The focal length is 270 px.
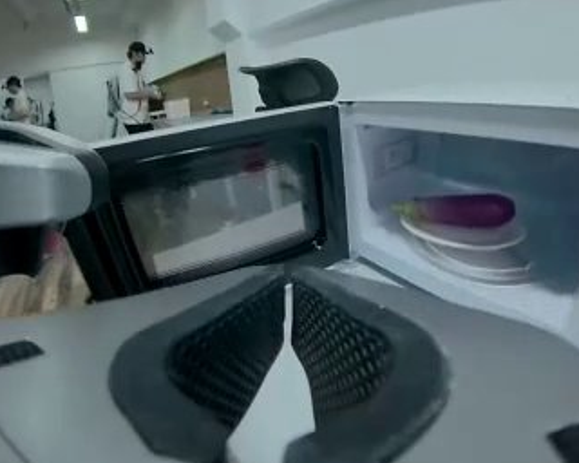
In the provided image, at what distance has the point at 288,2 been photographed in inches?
55.89

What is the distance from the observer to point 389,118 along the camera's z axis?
276 mm

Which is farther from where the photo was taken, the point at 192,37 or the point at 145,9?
the point at 145,9

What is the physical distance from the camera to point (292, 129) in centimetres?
30.4

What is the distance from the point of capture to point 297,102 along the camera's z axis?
2.429ft

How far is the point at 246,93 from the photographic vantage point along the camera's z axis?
7.468ft

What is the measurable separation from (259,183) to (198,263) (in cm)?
12.5

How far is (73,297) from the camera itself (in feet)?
4.816

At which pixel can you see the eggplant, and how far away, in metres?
(465, 210), 0.346 metres

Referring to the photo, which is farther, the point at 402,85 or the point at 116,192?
the point at 402,85

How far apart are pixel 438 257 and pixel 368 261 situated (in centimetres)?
12.1

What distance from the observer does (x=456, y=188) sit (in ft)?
1.595

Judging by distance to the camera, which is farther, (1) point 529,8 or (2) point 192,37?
(2) point 192,37

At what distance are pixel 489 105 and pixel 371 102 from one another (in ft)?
0.447

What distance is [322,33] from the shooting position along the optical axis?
1.465m

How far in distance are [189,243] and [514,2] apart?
1398 millimetres

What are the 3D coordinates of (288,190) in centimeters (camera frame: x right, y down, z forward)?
(-0.1, -5.2, 35.5)

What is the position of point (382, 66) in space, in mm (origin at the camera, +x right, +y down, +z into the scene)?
(535, -893, 1279)
